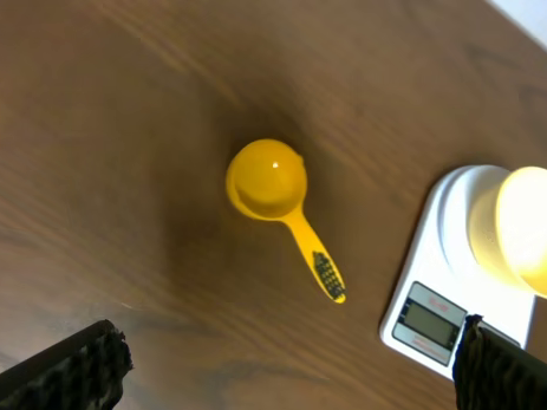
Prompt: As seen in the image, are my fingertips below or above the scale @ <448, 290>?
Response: Below.

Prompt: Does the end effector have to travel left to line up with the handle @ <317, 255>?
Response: No.

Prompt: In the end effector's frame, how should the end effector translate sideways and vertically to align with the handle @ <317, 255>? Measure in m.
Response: Right by 0.019 m; down by 0.103 m.

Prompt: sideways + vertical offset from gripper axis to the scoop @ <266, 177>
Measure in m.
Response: Left by 0.024 m; down by 0.043 m.

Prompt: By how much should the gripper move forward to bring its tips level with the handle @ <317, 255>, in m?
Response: 0.205 m.

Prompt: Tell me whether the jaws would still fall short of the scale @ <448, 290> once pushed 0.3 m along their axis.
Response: No.

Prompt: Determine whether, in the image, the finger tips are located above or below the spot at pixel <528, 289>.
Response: Below.

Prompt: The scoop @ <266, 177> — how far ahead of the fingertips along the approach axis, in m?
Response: 0.231 m.

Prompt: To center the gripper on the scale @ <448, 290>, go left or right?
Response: Right.

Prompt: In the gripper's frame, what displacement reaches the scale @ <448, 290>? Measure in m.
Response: Right by 0.144 m; down by 0.150 m; forward by 0.220 m.

